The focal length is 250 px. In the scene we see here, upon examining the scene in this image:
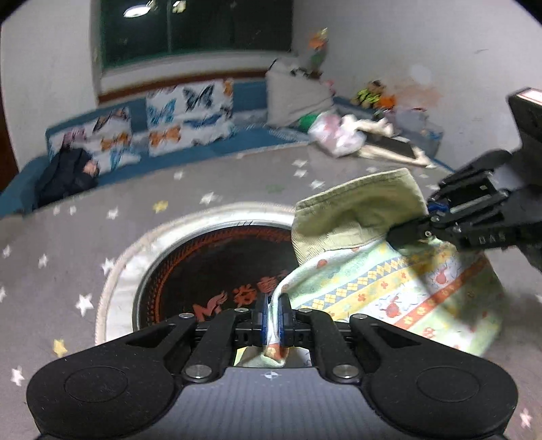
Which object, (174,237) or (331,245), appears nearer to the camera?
(331,245)

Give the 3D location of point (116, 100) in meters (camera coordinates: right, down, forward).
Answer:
(-1.185, -1.048, 1.428)

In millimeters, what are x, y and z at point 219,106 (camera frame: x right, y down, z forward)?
(-365, -908, 1536)

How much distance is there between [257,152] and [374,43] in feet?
6.25

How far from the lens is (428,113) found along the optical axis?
1.38 meters

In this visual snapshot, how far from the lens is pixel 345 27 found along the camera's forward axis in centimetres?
161.1

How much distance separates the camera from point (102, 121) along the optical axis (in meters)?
1.20

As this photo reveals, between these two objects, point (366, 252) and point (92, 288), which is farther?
point (92, 288)

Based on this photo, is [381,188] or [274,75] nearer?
[381,188]

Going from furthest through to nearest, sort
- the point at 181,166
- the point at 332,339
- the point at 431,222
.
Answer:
the point at 181,166, the point at 431,222, the point at 332,339

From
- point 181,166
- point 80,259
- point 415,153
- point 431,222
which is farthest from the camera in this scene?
point 415,153

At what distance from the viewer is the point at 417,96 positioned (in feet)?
4.58

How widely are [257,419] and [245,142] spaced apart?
5.352ft

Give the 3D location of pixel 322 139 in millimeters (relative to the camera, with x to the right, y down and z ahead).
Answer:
(113, -222, 530)

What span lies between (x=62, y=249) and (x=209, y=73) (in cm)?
200.2

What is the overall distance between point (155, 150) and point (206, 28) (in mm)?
1593

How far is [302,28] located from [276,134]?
163.1 cm

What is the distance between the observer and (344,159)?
50.7 cm

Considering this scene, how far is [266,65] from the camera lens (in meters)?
2.17

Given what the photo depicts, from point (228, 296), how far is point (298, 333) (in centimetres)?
15.1

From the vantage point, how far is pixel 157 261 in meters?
0.27

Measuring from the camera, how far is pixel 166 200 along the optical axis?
36.8 cm

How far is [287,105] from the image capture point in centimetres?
170.1
